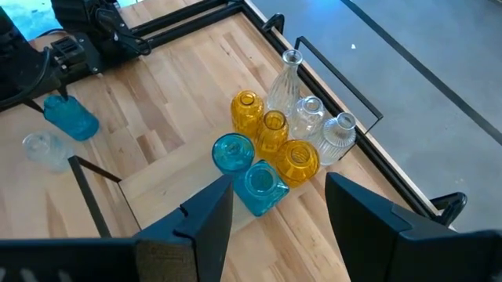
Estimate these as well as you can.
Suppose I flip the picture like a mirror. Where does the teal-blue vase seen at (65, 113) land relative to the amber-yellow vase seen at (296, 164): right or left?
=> right
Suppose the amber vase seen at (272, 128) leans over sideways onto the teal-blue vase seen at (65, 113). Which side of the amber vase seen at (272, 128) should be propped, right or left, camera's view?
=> left
